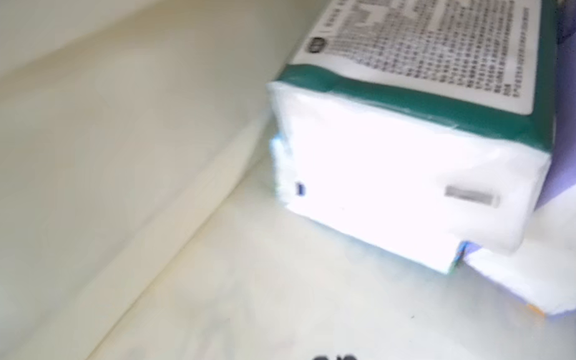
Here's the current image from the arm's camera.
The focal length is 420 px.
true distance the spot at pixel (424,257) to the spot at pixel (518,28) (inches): 4
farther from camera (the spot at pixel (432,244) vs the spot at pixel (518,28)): spot at pixel (432,244)
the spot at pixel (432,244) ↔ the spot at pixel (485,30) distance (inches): 4
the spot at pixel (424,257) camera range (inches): 8
